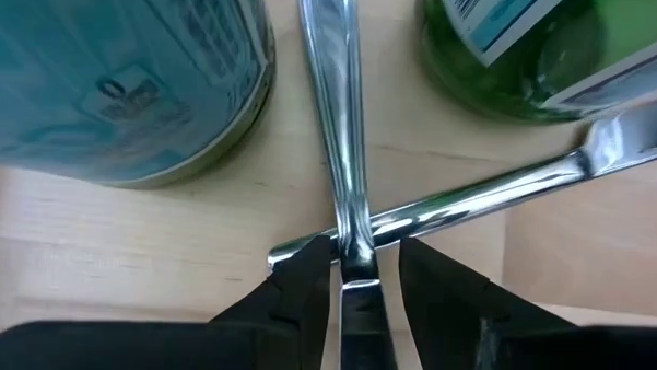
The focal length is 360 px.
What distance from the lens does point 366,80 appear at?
0.430ft

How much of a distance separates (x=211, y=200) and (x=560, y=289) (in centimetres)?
12.9

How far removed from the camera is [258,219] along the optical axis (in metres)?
0.125

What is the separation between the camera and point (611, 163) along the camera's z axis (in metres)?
0.126

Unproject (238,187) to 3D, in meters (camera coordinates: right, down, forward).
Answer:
(-0.032, 0.001, 0.126)

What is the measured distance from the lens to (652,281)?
0.127 metres

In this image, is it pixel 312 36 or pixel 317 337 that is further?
pixel 312 36

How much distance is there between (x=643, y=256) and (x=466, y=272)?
9.9cm

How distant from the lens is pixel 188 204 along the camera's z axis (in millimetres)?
125

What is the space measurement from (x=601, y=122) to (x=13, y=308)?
0.718ft

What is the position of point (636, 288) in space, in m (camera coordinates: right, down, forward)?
(0.111, 0.037, 0.127)

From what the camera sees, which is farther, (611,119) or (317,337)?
(611,119)

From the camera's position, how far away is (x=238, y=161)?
0.127 meters

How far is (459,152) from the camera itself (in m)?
0.129

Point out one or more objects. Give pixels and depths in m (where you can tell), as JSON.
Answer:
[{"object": "green bottles", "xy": [507, 42]}, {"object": "shiny handle", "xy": [338, 118], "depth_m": 0.120}]

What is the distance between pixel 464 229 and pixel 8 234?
162 millimetres

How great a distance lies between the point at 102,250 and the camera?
0.123 meters

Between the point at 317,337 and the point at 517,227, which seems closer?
the point at 317,337
